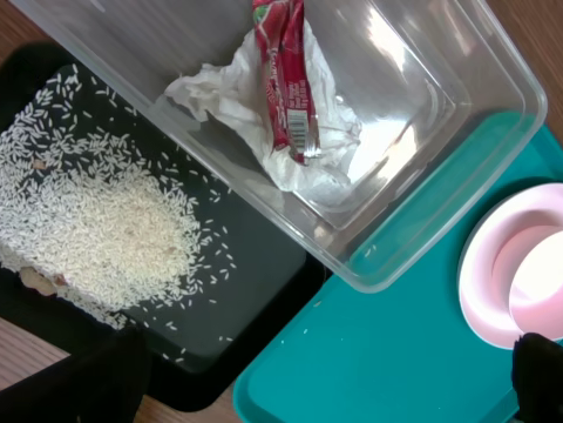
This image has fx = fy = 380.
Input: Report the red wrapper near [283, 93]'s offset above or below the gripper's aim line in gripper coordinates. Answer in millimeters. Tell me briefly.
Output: Move 29 mm up.
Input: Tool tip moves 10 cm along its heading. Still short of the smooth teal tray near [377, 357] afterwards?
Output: Yes.
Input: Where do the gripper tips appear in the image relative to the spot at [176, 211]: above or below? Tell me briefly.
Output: The gripper tips appear below the spot at [176, 211] in the image.
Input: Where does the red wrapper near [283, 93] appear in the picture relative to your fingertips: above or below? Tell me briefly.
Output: The red wrapper near [283, 93] appears above the fingertips in the picture.
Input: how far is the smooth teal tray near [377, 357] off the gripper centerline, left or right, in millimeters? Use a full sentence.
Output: The lateral offset of the smooth teal tray near [377, 357] from the gripper fingertips is 47 mm right.
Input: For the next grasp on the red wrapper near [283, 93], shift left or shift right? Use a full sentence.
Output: The red wrapper near [283, 93] is positioned to the gripper's left.
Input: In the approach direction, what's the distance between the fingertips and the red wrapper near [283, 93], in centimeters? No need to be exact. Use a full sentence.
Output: In the pointing direction, the distance still to close between the jaws and the red wrapper near [283, 93] is 21 cm.
